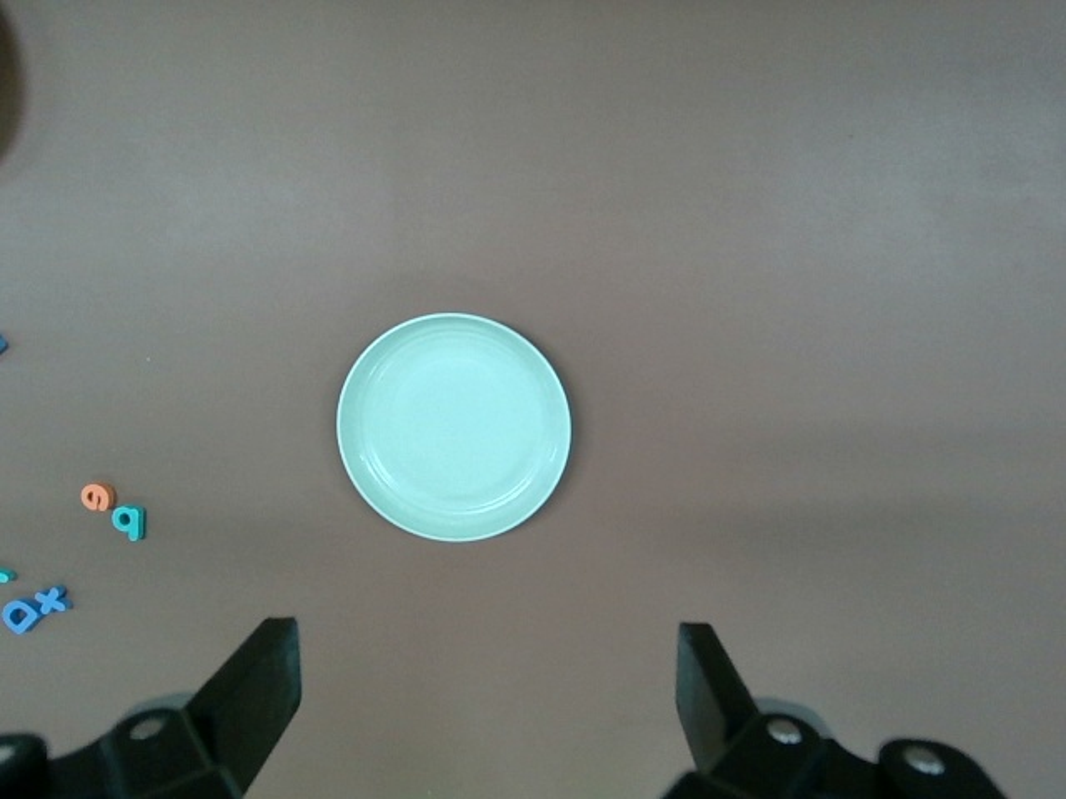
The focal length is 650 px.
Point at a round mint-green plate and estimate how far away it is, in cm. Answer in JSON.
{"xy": [453, 411], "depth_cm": 56.0}
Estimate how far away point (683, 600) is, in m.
0.588
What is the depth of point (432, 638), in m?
0.605
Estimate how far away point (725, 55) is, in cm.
51.1
